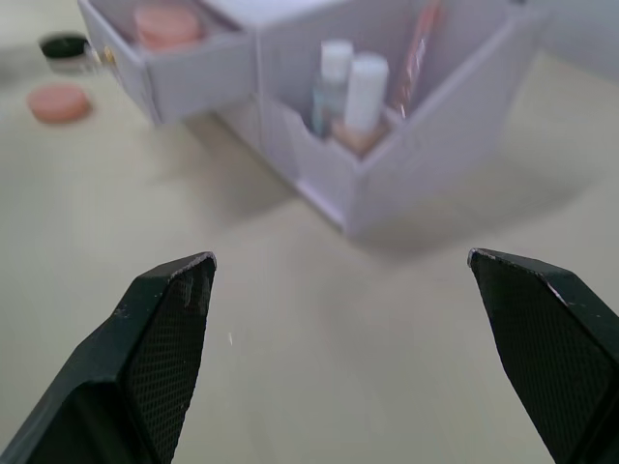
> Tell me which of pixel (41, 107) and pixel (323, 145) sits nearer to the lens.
pixel (323, 145)
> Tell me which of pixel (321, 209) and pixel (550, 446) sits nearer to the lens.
pixel (550, 446)
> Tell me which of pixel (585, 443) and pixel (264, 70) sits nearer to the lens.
pixel (585, 443)
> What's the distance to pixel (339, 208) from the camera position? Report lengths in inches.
11.3
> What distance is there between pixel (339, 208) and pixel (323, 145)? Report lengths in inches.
1.9
